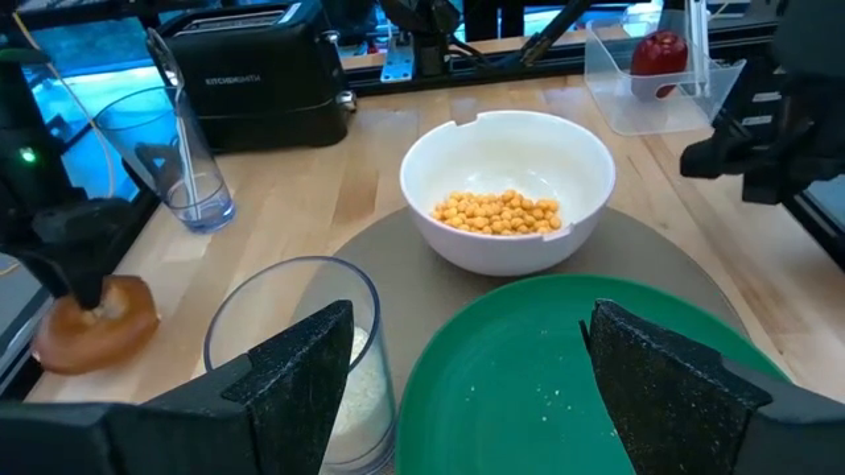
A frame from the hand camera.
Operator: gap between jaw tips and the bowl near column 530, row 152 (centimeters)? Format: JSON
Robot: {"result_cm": 35.7}
